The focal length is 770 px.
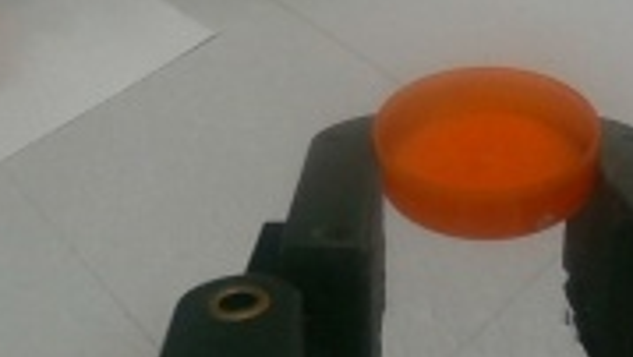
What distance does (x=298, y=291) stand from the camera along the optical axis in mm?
73

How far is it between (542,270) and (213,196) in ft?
0.256

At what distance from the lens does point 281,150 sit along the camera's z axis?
0.639 ft

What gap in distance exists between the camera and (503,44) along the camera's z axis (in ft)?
0.713

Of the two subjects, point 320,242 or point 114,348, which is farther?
point 114,348

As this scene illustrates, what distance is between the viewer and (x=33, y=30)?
0.233 metres

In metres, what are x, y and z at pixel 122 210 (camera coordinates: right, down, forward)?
(-0.044, 0.007, 0.186)

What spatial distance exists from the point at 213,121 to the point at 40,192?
0.044 metres

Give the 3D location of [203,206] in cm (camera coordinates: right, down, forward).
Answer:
(-2.5, 0.6, 18.5)

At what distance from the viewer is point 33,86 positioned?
21.7 cm

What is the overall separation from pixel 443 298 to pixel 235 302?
9.8cm

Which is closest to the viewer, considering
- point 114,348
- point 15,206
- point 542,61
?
point 114,348

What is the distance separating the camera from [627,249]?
7.6 centimetres

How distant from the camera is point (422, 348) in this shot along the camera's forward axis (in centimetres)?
15.6

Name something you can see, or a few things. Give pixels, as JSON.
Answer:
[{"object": "flat round translucent orange cap", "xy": [486, 150]}]

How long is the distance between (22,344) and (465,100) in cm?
10.8

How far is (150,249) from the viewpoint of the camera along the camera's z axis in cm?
17.8
